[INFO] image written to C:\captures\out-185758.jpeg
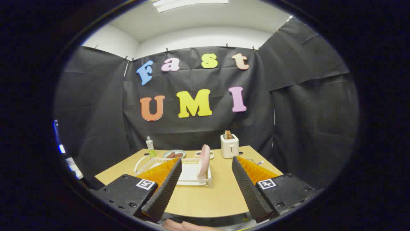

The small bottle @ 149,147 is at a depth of 71.2 cm.
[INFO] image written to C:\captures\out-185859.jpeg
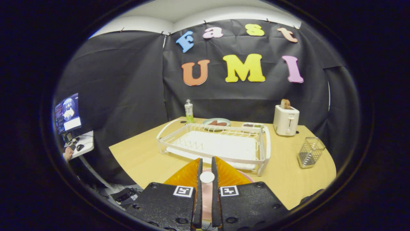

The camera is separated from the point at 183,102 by 99.8 cm.
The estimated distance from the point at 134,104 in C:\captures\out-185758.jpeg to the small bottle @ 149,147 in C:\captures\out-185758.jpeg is 60.3 cm.
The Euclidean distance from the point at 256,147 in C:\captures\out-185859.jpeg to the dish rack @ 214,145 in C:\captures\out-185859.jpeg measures 18.7 cm.
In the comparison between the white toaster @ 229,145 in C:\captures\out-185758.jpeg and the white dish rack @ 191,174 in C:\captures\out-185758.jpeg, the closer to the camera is the white dish rack.
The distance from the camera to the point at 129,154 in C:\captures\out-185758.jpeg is 89.6 cm.
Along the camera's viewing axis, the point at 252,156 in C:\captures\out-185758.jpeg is 63.8 cm out.
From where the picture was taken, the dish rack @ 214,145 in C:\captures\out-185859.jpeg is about 43.8 cm away.
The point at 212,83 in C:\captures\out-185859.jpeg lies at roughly 84.7 cm from the camera.
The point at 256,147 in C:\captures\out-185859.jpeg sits 38.9 cm from the camera.
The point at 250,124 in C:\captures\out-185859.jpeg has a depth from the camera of 68.4 cm.
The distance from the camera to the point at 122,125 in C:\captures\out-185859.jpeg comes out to 68.9 cm.
